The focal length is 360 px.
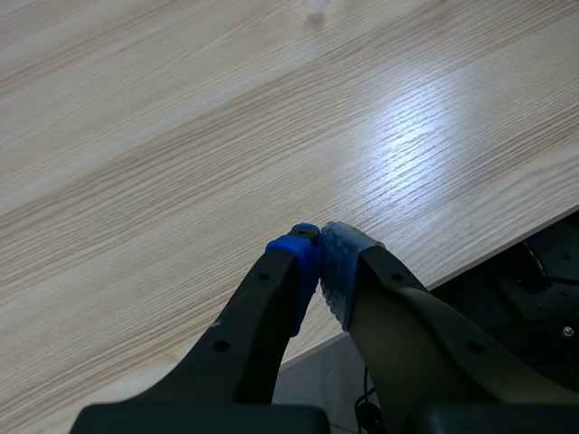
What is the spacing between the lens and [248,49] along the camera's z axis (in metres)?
0.315

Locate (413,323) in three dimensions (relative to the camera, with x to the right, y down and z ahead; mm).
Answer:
(24, 20, 71)

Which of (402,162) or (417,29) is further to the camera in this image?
(417,29)

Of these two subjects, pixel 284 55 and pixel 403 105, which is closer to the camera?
pixel 403 105

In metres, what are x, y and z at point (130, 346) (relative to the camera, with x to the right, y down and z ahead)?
(-0.098, 0.074, 0.215)

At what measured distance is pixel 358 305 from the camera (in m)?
0.097

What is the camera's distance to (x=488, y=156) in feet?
0.727

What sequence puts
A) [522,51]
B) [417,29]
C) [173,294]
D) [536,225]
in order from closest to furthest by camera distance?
[536,225]
[173,294]
[522,51]
[417,29]

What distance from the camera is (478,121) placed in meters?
0.234

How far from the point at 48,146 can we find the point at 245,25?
20.9cm

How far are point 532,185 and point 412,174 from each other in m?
0.068

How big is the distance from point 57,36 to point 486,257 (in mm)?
476

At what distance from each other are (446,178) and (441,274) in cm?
6.3

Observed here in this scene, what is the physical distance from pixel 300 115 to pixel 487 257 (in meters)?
0.160

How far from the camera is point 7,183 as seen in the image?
0.987 ft

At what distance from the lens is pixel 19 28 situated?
41.6 cm

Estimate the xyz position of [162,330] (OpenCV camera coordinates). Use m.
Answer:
(-0.079, 0.064, 0.216)

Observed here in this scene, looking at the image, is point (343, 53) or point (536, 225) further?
point (343, 53)

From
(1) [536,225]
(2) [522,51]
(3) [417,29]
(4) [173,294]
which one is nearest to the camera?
(1) [536,225]

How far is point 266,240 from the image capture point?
22.8 centimetres

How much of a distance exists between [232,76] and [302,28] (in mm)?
77

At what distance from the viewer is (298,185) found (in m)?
0.241

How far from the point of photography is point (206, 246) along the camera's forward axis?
235 millimetres
